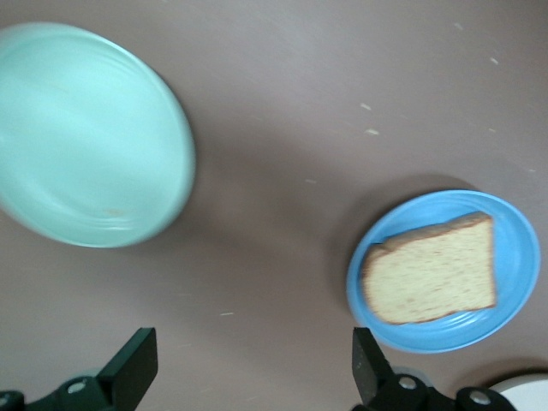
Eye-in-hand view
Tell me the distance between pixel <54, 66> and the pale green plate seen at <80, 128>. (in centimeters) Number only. 5.4
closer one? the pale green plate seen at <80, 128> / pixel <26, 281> pale green plate seen at <80, 128>
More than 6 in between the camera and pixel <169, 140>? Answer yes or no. Yes.
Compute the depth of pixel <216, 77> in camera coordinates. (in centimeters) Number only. 29.0
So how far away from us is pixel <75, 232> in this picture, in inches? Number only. 12.9
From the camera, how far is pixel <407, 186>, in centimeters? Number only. 32.3
